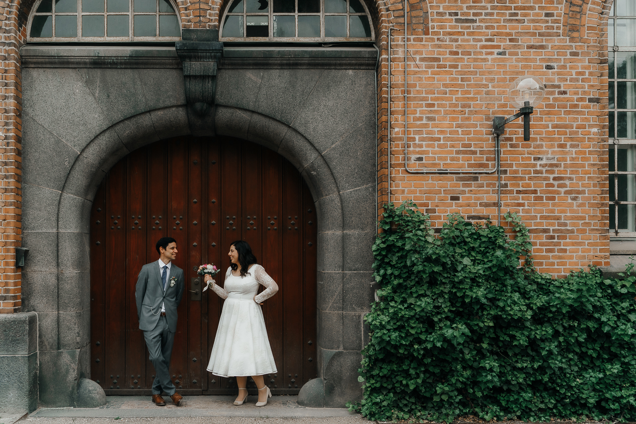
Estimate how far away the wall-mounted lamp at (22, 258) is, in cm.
467.6
